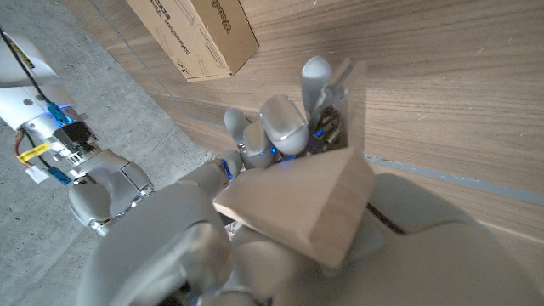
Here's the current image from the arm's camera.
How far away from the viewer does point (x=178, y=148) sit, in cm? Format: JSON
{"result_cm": 97.9}
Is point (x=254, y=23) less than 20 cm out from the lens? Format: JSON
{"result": false}
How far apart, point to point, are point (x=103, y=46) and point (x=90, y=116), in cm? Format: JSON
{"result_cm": 23.7}
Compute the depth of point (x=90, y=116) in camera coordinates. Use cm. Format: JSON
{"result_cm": 69.4}
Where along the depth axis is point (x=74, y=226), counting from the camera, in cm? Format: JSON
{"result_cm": 72.5}
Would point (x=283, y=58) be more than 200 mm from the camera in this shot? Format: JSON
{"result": true}
